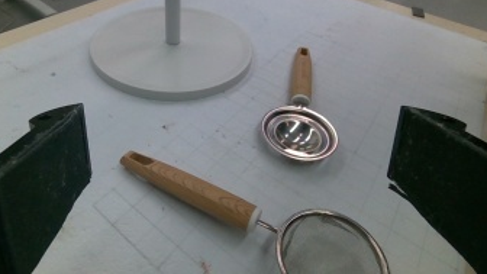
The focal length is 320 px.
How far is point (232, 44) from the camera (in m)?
0.422
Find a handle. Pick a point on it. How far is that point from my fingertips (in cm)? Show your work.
Where the fingertips would meet: at (234, 120), depth ≈ 11.4 cm
Handle: at (221, 205), depth ≈ 22.6 cm
Ahead = object depth - fingertip depth = 22.6 - 11.4 = 11.2 cm
Right of the fingertips ≈ 0.0 cm
Down from the fingertips ≈ 6.9 cm
Distance = sqrt(ahead^2 + right^2 + down^2) = sqrt(11.2^2 + 0.0^2 + 6.9^2) = 13.2 cm
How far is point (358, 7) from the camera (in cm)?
57.4
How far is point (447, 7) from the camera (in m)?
2.350
